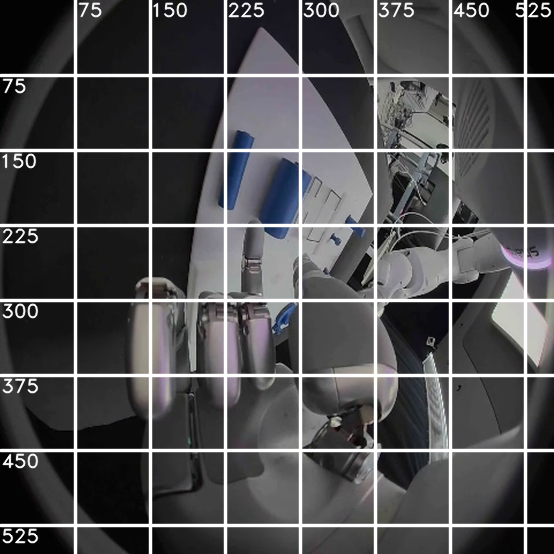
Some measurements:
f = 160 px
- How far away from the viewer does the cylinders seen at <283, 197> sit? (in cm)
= 14.0
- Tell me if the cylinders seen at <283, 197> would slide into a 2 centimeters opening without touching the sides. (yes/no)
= no
